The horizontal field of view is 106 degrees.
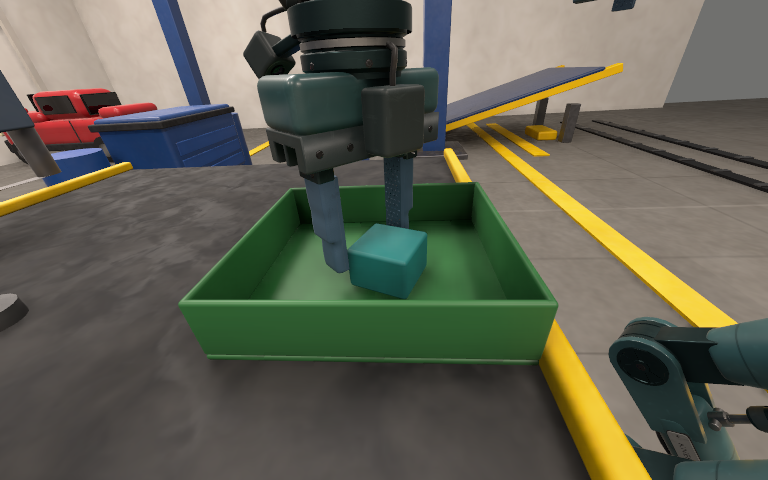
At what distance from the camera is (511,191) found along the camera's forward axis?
2.370 m

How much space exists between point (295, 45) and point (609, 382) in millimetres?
1232

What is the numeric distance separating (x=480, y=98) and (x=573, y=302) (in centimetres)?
358.5

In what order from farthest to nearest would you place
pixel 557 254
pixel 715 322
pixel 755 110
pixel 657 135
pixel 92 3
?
pixel 92 3 → pixel 755 110 → pixel 657 135 → pixel 557 254 → pixel 715 322

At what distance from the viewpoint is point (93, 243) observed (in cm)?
34.4

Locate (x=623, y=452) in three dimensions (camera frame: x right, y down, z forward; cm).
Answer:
(9.9, 8.8, 11.9)

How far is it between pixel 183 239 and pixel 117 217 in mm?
162

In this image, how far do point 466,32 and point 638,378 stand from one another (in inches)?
247.70

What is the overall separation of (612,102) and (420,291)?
7.555 metres

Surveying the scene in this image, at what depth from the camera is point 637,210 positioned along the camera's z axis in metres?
1.953

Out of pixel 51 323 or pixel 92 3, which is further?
pixel 92 3

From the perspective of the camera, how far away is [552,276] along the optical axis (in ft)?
4.610

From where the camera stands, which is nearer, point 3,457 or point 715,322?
point 3,457

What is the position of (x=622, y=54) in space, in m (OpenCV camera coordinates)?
(4.366, -3.396, 5.270)

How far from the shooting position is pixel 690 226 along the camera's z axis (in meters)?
1.735

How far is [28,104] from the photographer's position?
4728mm

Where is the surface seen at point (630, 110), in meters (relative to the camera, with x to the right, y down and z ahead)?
(4.754, -2.498, 5.552)

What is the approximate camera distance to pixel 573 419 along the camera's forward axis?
13.5cm

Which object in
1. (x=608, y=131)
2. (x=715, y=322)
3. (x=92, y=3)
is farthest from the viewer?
(x=92, y=3)

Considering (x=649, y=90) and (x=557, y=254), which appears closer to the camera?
(x=557, y=254)

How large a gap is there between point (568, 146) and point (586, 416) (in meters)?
4.179

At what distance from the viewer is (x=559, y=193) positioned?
7.326ft

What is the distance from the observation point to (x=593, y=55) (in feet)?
17.403
